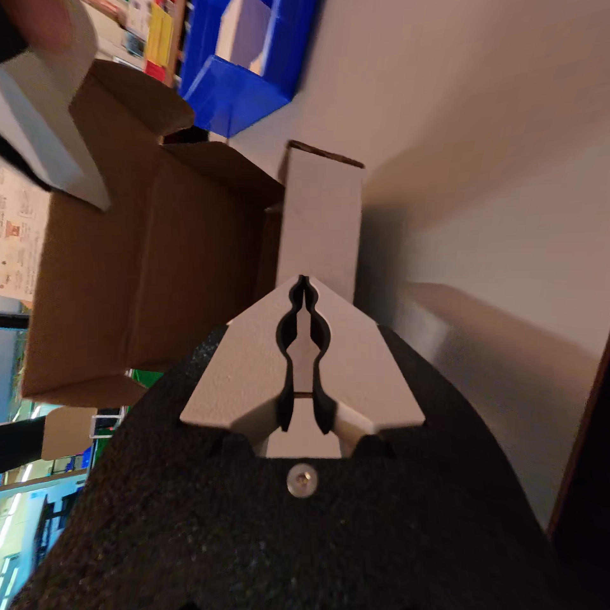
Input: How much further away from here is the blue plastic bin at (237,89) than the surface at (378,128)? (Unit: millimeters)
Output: 117
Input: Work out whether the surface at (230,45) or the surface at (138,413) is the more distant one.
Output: surface at (230,45)
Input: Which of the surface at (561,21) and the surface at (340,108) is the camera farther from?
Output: surface at (340,108)
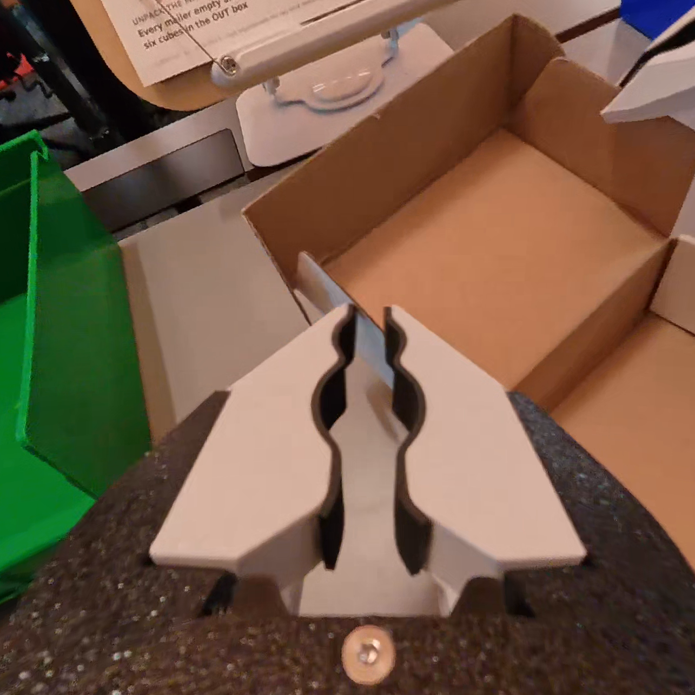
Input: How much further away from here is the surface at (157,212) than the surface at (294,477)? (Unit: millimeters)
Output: 355
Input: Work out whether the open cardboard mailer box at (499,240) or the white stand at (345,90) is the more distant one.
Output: white stand
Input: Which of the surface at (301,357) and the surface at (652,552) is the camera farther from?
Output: surface at (301,357)
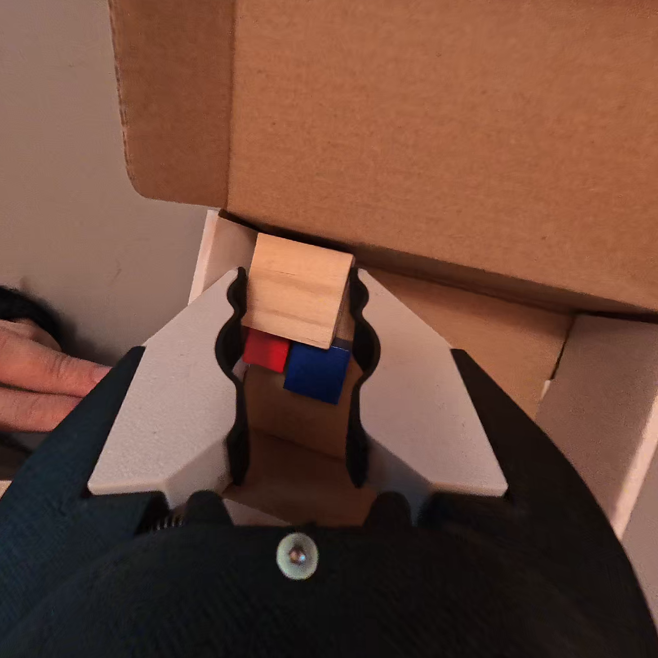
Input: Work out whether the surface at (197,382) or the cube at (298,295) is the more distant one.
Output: cube at (298,295)
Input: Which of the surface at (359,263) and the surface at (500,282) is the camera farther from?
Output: surface at (359,263)
